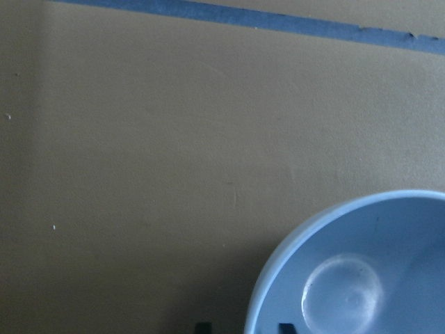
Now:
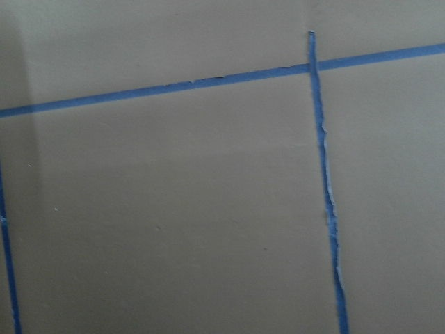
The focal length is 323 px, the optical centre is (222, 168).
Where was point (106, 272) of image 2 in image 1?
out of view
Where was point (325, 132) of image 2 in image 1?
out of view
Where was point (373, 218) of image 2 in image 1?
out of view
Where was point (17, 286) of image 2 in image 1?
out of view
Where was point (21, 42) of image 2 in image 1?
out of view
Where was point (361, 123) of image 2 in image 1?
out of view
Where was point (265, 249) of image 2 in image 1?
out of view
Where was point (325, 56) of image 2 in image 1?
out of view
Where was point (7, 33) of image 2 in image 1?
out of view
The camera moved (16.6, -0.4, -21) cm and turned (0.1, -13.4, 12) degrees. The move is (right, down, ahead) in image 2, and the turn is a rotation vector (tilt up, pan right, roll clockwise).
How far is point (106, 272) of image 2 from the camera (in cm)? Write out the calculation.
Match in image 1: out of view, so can't triangulate
Depth by eye ≈ 39.1 cm
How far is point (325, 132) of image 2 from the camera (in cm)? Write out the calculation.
Match in image 1: out of view, so can't triangulate
Depth by eye ≈ 34.6 cm
